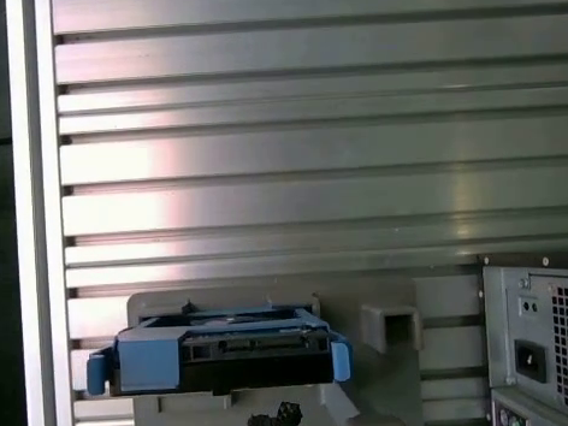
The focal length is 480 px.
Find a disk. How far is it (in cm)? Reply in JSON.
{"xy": [219, 350], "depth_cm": 21.2}
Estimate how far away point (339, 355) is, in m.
0.20
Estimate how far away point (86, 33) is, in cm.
37.2
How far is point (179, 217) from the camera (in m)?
0.37
